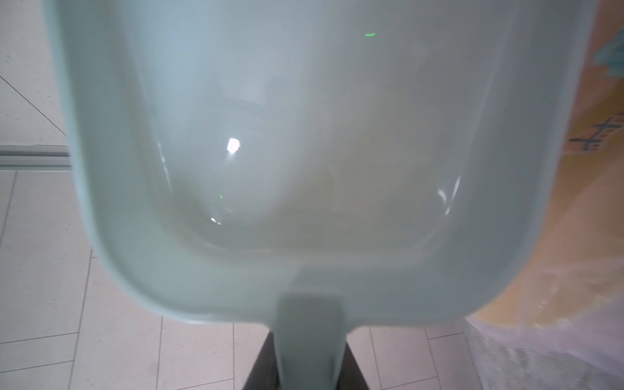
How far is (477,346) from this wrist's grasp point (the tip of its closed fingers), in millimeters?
474

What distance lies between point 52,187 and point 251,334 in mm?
458

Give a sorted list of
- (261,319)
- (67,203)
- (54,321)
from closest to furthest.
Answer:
(261,319) < (54,321) < (67,203)

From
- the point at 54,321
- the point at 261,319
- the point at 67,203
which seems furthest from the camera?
the point at 67,203

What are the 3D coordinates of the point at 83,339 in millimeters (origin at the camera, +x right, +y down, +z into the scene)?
(-354, 200, 350)

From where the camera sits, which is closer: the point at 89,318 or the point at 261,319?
the point at 261,319

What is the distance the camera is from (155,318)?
0.38 metres

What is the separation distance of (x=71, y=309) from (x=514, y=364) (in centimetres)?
71.3

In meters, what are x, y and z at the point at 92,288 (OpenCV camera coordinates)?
(-0.363, 0.132, 0.375)

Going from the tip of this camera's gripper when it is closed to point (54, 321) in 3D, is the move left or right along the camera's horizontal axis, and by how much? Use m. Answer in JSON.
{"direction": "left", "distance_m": 0.399}

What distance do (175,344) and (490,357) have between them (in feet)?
1.76

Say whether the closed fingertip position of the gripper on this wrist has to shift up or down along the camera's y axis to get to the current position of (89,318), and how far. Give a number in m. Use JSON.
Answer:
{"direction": "down", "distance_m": 0.123}

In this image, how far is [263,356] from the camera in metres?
0.07

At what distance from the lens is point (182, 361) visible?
0.37 meters

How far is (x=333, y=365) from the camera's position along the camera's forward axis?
6.9 cm

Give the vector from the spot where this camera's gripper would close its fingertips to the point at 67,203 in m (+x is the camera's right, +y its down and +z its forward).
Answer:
(-0.442, -0.056, 0.315)

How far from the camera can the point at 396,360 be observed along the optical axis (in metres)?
0.41

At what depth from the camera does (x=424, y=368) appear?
16.30 inches

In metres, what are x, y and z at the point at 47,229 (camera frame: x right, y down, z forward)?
(-0.456, 0.038, 0.388)

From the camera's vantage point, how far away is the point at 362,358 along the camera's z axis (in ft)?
1.33

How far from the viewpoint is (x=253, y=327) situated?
40.3 cm

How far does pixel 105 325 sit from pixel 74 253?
13.4cm

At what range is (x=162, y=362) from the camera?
1.185 feet

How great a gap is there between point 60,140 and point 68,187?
0.272 feet

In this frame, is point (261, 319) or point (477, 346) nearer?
point (261, 319)

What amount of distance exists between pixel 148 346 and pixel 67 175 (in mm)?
347
